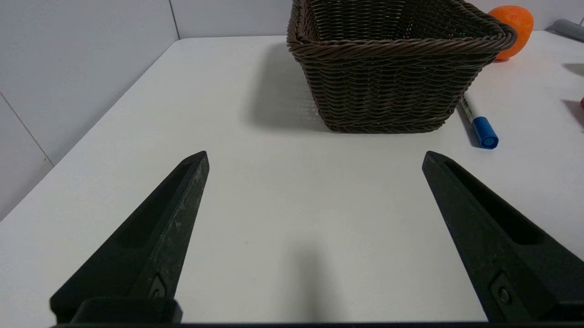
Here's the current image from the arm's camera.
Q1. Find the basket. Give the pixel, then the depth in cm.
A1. x=393, y=69, 27.9 centimetres

